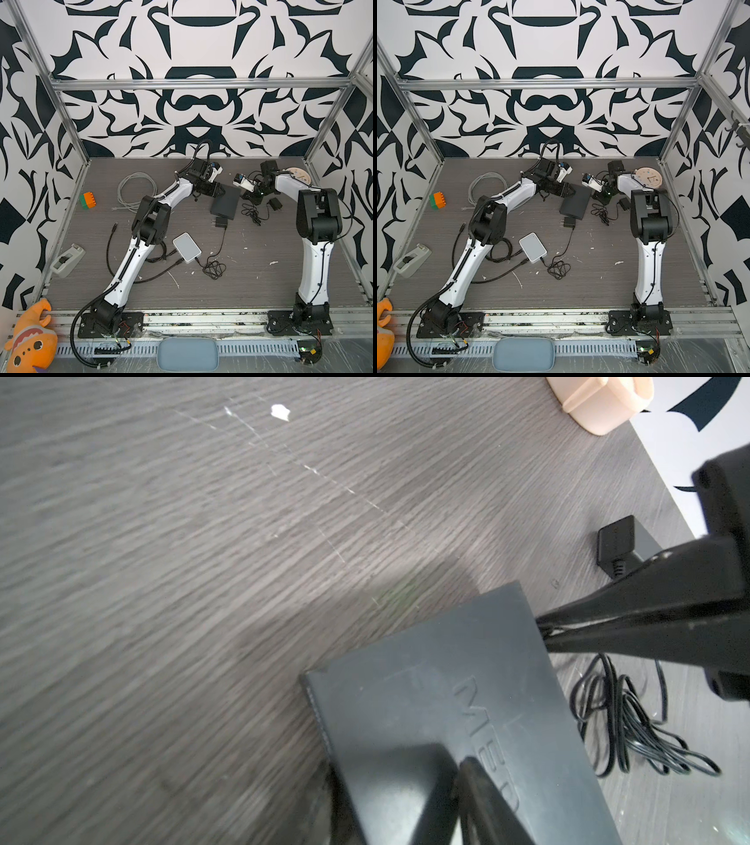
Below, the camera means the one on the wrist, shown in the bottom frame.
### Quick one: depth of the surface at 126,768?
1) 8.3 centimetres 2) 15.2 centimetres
1

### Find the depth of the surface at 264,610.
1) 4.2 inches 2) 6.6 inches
1

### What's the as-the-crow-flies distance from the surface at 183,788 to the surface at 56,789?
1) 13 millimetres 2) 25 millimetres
2

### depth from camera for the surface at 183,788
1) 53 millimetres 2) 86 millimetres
2

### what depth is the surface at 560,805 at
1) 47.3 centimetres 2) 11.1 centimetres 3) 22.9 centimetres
2

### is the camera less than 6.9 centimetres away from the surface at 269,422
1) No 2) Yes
1

